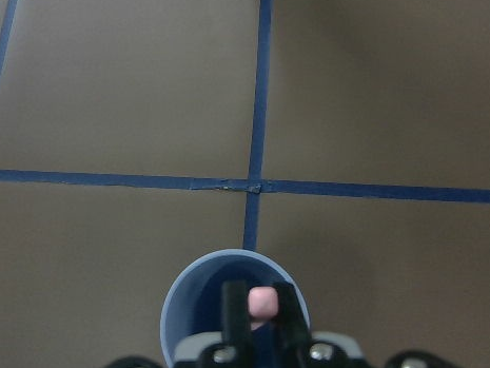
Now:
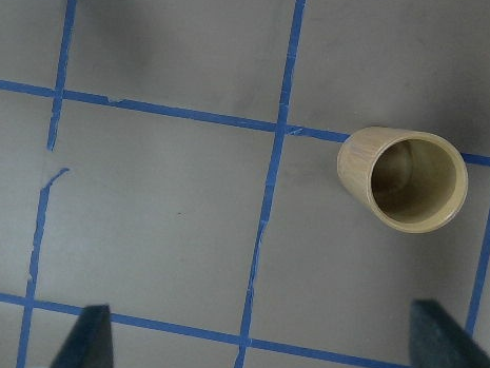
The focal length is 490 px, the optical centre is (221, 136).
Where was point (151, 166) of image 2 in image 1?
out of view
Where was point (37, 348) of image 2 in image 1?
out of view
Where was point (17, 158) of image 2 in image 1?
out of view
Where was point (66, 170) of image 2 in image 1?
out of view
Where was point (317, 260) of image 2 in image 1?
out of view
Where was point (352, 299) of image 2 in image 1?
out of view
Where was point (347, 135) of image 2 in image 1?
out of view
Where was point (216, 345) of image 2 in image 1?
out of view
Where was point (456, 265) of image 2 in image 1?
out of view
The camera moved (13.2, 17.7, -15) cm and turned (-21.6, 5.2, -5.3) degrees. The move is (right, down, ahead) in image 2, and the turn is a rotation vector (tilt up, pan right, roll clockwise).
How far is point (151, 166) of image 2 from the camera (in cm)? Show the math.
In image 1: out of view, so can't triangulate
Depth ≈ 53.9 cm
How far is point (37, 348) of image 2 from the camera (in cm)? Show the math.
In image 1: out of view, so can't triangulate
Depth ≈ 55.9 cm
